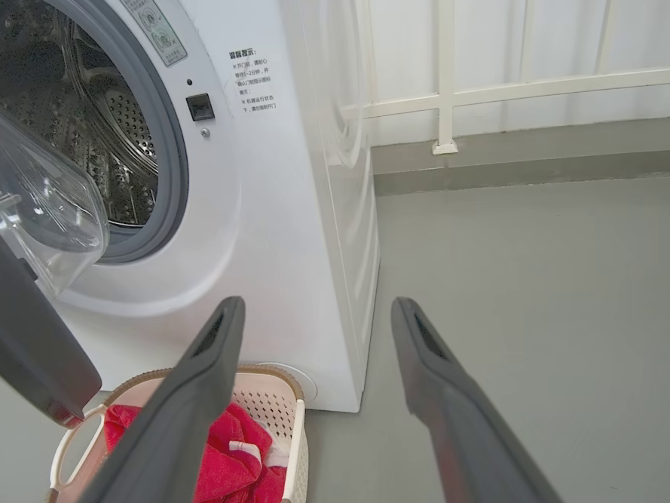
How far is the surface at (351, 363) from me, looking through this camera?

0.488 m.

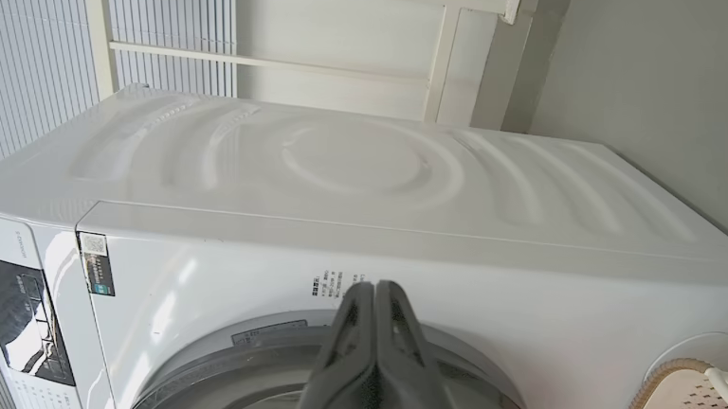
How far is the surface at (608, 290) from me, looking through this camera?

0.428 m.

